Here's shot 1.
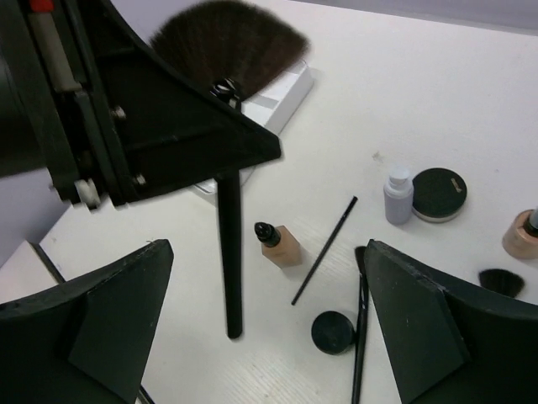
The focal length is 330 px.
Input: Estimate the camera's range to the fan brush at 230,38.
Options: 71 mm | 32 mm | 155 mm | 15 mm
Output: 155 mm
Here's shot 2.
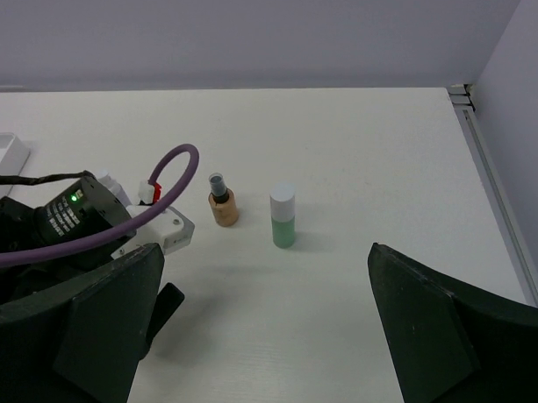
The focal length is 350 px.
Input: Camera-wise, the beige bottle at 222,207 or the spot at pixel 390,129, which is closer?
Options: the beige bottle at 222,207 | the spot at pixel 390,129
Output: the beige bottle at 222,207
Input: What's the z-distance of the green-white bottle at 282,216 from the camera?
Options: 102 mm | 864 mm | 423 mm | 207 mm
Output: 423 mm
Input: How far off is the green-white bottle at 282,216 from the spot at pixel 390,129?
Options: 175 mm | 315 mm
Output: 315 mm
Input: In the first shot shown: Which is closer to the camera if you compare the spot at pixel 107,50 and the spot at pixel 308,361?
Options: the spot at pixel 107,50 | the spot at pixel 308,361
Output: the spot at pixel 107,50
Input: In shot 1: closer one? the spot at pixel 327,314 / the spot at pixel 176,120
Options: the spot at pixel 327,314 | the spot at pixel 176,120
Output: the spot at pixel 176,120
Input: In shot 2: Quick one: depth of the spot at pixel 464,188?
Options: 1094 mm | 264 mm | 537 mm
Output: 537 mm
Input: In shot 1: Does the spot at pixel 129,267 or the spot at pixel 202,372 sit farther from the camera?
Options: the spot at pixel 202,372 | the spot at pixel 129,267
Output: the spot at pixel 202,372
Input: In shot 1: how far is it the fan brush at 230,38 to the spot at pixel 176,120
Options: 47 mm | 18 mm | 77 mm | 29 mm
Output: 47 mm
